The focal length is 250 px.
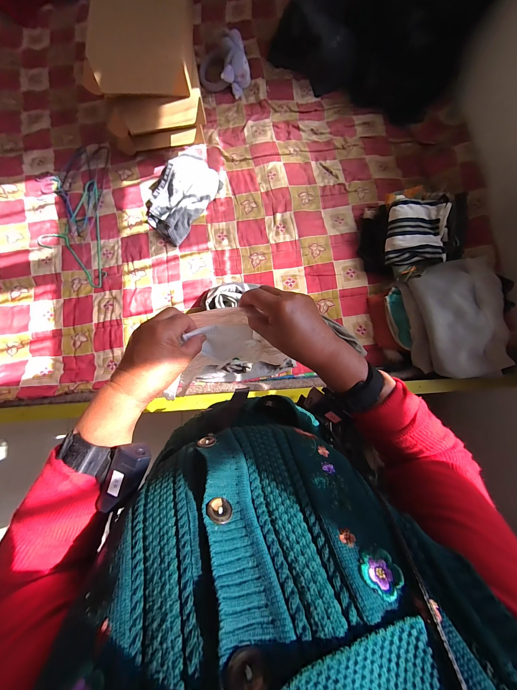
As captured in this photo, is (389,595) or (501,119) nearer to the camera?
(389,595)

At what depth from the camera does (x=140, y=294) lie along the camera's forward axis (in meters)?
0.806

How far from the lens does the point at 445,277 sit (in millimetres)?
670

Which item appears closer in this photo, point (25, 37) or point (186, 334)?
point (186, 334)

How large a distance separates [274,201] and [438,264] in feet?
1.813

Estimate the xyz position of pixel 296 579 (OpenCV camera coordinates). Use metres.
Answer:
(0.026, 0.160, 0.167)

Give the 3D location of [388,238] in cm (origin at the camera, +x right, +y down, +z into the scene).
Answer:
(39.6, -32.4, 74.6)

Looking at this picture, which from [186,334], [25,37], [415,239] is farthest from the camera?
[25,37]

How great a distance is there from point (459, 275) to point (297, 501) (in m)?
0.739

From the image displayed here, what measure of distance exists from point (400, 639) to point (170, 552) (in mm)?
157

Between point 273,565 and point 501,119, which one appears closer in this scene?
point 273,565

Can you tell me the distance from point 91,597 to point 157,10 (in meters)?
1.236

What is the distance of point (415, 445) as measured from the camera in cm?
29.7

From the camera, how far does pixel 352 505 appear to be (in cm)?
21.8

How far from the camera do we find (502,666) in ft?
0.442

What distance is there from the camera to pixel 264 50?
95.9cm

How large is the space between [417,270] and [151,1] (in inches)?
41.77

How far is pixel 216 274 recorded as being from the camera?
822 mm

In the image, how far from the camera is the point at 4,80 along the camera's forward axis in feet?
3.007

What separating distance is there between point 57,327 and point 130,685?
2.992ft

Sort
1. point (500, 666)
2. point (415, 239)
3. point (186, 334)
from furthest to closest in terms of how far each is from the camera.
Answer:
1. point (415, 239)
2. point (186, 334)
3. point (500, 666)

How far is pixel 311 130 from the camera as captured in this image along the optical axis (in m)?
0.888

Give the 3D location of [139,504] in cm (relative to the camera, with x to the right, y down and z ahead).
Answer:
(-11.4, 15.2, 23.4)
